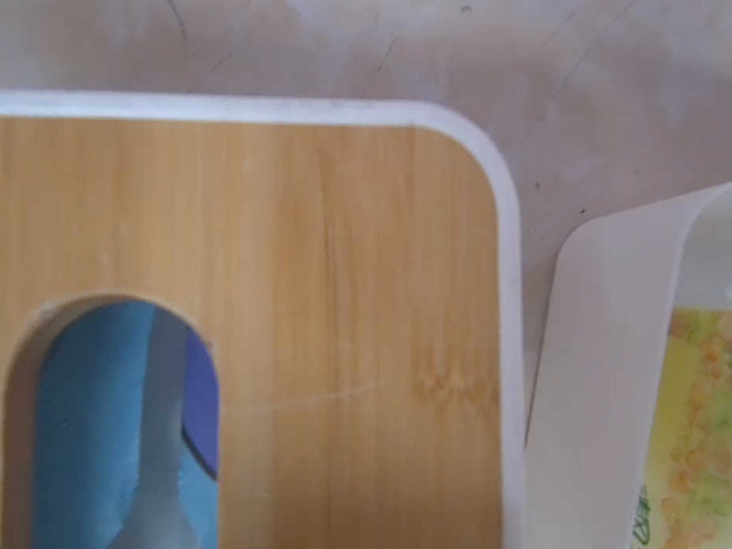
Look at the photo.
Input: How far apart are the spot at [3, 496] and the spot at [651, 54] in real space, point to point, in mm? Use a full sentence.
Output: The real-world distance between the spot at [3, 496] and the spot at [651, 54] is approximately 219 mm.
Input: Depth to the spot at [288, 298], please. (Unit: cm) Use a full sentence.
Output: The distance between the lens and the spot at [288, 298] is 7.9 cm.
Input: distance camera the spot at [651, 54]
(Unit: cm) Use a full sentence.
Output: The depth of the spot at [651, 54] is 19.4 cm.
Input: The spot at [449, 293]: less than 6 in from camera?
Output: yes
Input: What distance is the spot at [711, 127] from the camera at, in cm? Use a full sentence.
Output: The camera is separated from the spot at [711, 127] by 19.7 cm.
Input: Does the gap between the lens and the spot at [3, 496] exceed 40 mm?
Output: yes
